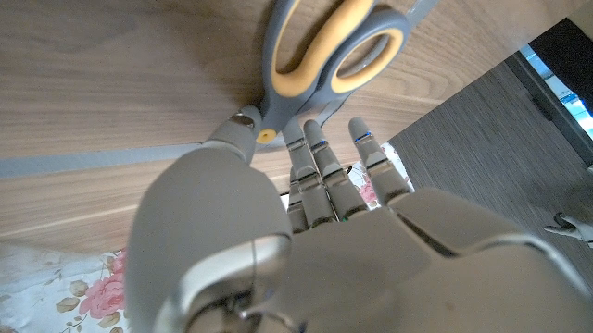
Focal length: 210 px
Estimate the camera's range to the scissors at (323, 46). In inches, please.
4.2 inches
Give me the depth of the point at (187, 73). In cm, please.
10.5 centimeters
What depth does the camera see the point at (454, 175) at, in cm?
123.0 centimeters
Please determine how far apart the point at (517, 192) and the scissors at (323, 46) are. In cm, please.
148.9 centimeters
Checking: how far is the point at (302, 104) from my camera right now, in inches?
5.2 inches
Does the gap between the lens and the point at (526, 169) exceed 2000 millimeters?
no
